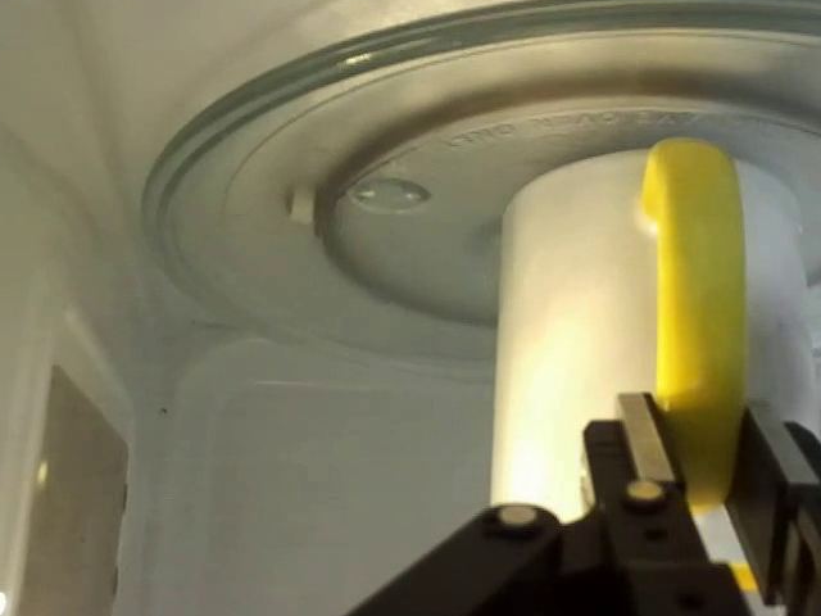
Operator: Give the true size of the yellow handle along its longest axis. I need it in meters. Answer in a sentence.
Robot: From one end to the other, the yellow handle is roughly 0.072 meters.
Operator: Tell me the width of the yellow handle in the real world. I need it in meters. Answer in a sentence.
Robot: To fit around the yellow handle, the fingers should spread 0.016 meters.
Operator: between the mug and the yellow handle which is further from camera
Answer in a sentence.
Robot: Between the mug and the yellow handle, the one lying at greater depth is the mug.
